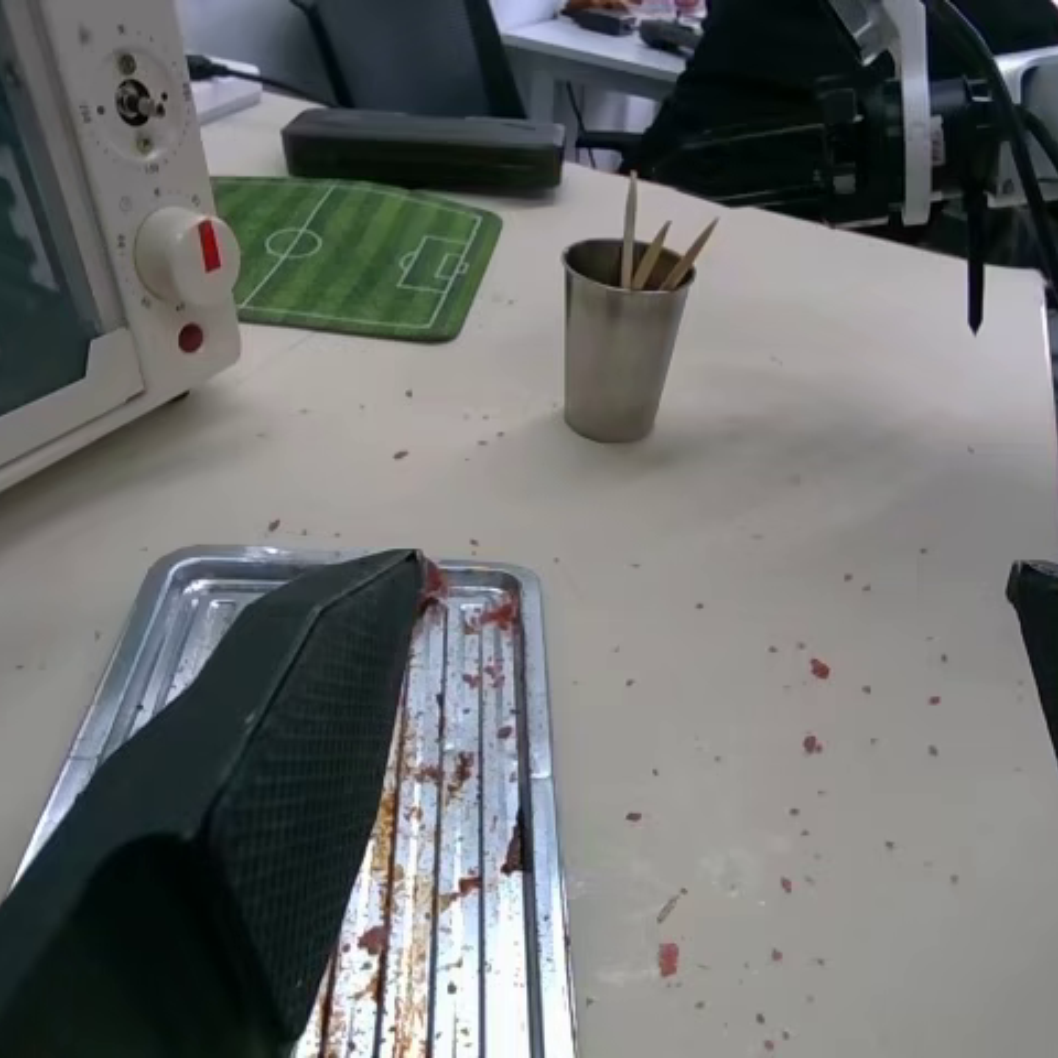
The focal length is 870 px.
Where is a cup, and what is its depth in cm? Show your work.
Location: (622, 331)
Edges: (565, 340), (673, 340)
Apparent size = 673 - 565 = 108 px
True size ≈ 5.1 cm
Distance from the camera = focal length × true size / apparent size = 870 × 5.1 / 108 = 41.1 cm
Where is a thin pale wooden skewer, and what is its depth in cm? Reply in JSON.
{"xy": [627, 252], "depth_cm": 40.9}
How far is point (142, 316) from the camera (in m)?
0.338
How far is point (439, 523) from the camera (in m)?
0.362
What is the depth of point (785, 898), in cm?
25.2
